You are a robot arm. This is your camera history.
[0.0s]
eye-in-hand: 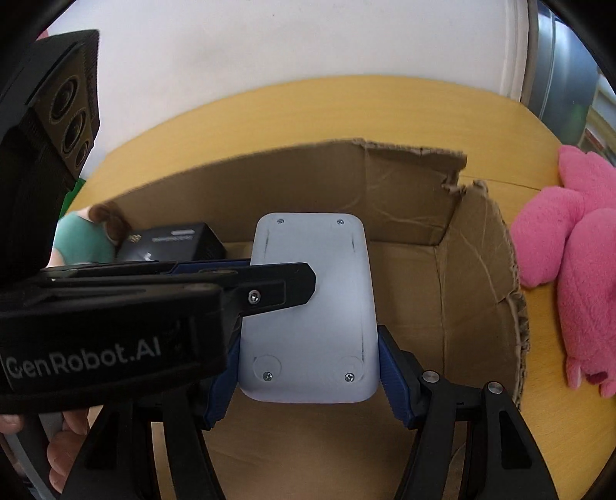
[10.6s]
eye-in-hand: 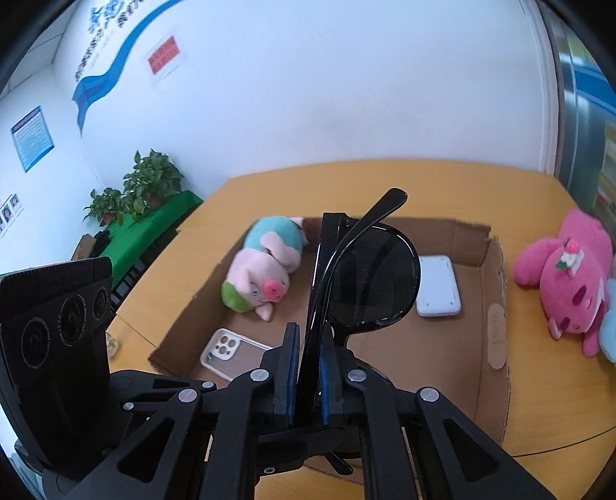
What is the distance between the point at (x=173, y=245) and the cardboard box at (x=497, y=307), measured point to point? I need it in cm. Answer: 84.7 cm.
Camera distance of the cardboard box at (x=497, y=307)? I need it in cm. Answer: 20.2 cm.
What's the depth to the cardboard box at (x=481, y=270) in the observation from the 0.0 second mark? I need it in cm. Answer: 9.0 cm.
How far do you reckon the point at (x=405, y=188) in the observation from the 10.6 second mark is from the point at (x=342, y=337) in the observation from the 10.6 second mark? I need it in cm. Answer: 54.0 cm.
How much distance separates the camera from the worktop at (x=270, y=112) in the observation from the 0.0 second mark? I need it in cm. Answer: 32.3 cm.
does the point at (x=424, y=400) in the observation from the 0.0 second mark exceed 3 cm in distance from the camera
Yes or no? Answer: Yes.
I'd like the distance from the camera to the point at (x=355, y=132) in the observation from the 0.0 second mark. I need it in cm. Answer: 24.9 cm.
